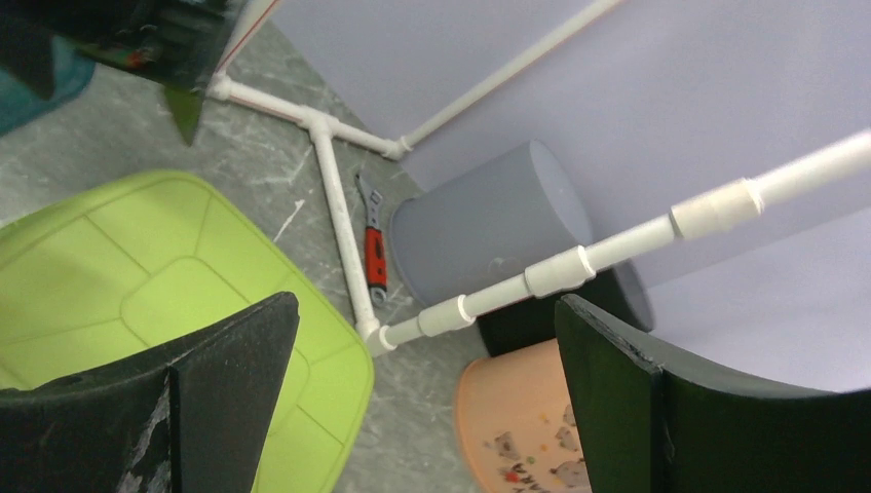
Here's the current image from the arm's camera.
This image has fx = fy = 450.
### Is the gripper currently to the right of the large container at (x=134, y=278), so that it must move left?
[A] Yes [B] No
A

### What is the depth gap between the gripper fingertips and the large container at (x=134, y=278), along the approach direction only?
[A] 19 cm [B] 32 cm [C] 12 cm
C

